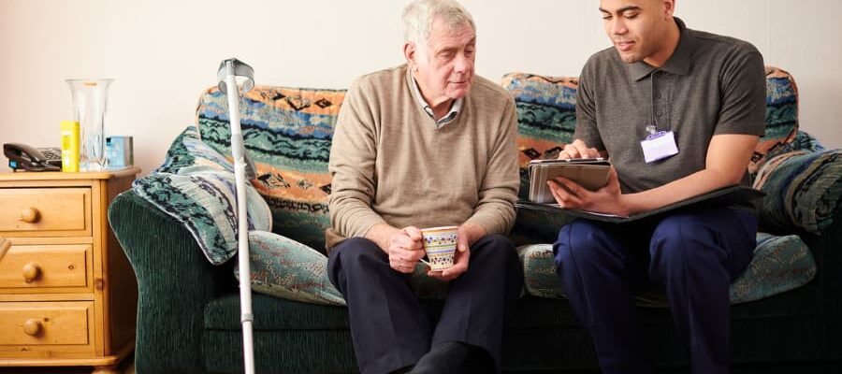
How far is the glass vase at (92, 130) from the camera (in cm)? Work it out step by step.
Endpoints: (89, 79), (91, 171)
Actual size ≈ 28.9 cm
Size in the image = √((91 - 89)² + (171 - 79)²) = 92 px
Focal length ≈ 860 px
Depth = focal length · actual size / size in the image = 860 · 28.9 / 92 = 270.2 cm
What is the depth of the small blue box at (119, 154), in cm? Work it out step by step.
Endpoints: (119, 135), (119, 169)
Actual size ≈ 11.0 cm
Size in the image = 169 - 135 = 34 px
Depth = focal length · actual size / size in the image = 860 · 11.0 / 34 = 278.2 cm
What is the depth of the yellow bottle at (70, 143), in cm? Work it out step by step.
Endpoints: (70, 120), (70, 172)
Actual size ≈ 16.0 cm
Size in the image = 172 - 120 = 52 px
Depth = focal length · actual size / size in the image = 860 · 16.0 / 52 = 264.6 cm
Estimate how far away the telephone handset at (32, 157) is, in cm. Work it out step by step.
Endpoints: (4, 156), (61, 159)
Actual size ≈ 17.4 cm
Size in the image = √((61 - 4)² + (159 - 156)²) = 57 px
Depth = focal length · actual size / size in the image = 860 · 17.4 / 57 = 262.5 cm
